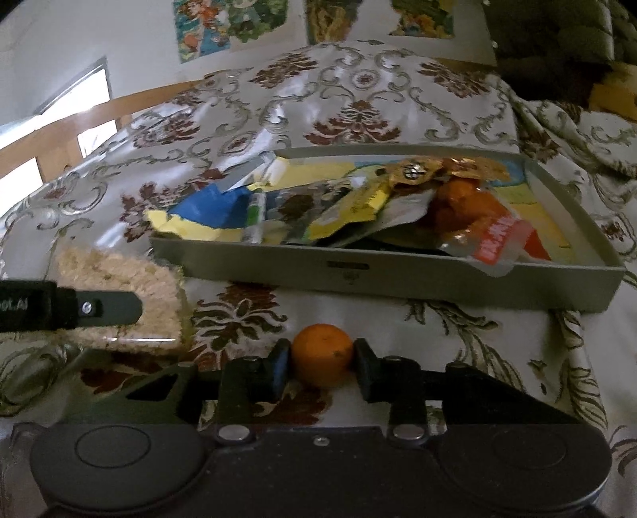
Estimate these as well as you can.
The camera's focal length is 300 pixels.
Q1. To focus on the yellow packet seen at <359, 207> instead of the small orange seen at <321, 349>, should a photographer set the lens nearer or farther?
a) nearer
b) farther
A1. b

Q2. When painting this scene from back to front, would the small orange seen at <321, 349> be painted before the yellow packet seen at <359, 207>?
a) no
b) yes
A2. a

